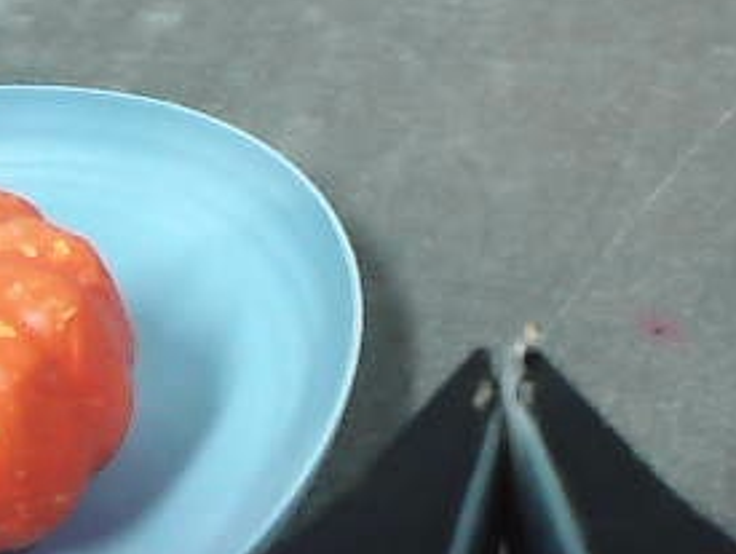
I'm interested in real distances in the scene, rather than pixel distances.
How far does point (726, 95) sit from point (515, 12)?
0.281ft

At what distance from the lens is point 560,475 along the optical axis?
9.8cm

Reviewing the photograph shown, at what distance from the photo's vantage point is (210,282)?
0.316m

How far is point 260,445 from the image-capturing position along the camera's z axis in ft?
0.912

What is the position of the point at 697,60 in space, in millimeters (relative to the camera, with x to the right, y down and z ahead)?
(109, -71, 387)

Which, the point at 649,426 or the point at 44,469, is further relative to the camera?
the point at 649,426

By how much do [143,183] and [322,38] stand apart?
10.1 cm

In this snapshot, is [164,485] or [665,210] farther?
[665,210]

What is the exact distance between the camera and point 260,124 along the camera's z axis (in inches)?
14.77

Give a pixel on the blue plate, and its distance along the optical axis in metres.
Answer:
[260, 247], 0.316 metres

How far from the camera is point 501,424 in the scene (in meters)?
0.110

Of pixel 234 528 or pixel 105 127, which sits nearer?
pixel 234 528

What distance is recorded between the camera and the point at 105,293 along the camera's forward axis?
0.254 metres

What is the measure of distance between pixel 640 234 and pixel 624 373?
51mm

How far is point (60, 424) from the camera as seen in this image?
0.237m

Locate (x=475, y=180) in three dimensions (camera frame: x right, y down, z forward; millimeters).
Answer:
(31, -28, 348)

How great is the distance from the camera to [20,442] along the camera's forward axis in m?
0.230

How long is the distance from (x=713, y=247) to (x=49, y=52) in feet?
0.754
